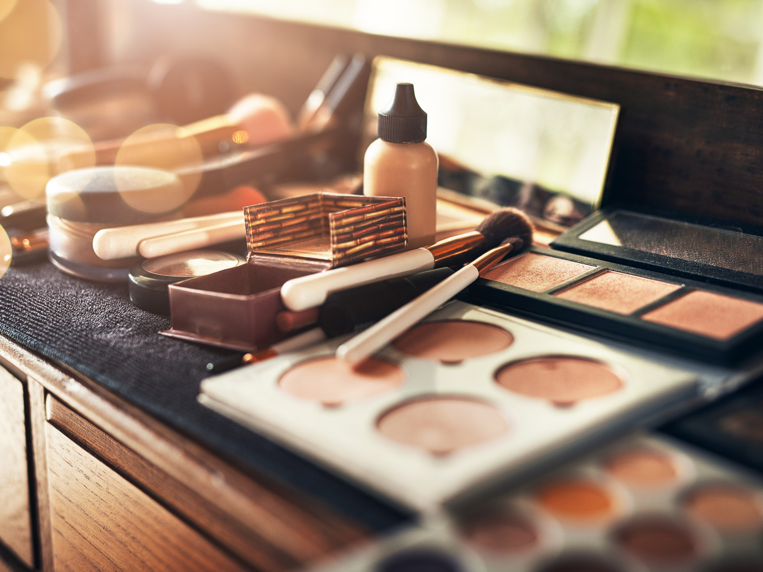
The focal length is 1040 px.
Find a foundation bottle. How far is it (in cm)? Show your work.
Position in the image: (404, 163)
Edge pixels: (396, 86), (418, 246)
Size in pixels = √((418 - 396)² + (246 - 86)²) = 162 px
Actual size ≈ 7.4 cm
Depth = focal length × actual size / size in pixels = 1040 × 7.4 / 162 = 47.5 cm
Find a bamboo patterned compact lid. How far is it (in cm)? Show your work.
Position in the image: (327, 227)
Edge pixels: (246, 229), (406, 225)
Size in pixels = √((406 - 246)² + (229 - 225)²) = 160 px
Actual size ≈ 6.9 cm
Depth = focal length × actual size / size in pixels = 1040 × 6.9 / 160 = 44.9 cm
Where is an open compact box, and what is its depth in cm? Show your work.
Position in the image: (281, 262)
Edge pixels: (164, 334), (402, 198)
Size in pixels = √((402 - 164)² + (334 - 198)²) = 274 px
Actual size ≈ 11.6 cm
Depth = focal length × actual size / size in pixels = 1040 × 11.6 / 274 = 44.0 cm
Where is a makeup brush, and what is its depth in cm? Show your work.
Position in the image: (407, 260)
Edge pixels: (281, 300), (530, 223)
Size in pixels = √((530 - 281)² + (300 - 223)²) = 261 px
Actual size ≈ 11.2 cm
Depth = focal length × actual size / size in pixels = 1040 × 11.2 / 261 = 44.6 cm
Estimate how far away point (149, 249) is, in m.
0.474
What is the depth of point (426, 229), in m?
0.488
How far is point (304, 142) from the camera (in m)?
0.636
